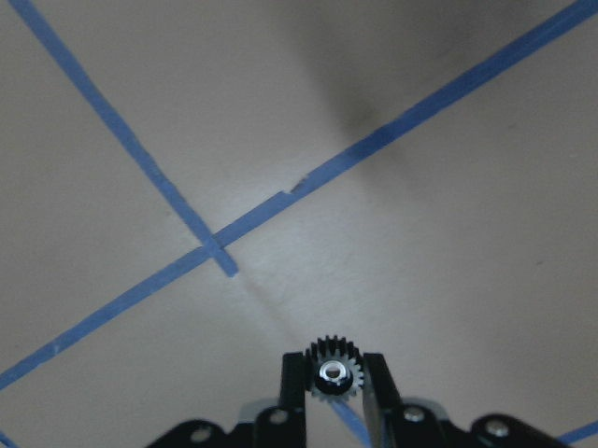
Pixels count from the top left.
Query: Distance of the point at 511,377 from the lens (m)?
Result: 0.275 m
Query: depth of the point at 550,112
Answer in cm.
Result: 21.8 cm
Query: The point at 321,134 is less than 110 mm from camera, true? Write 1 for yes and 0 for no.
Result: 0
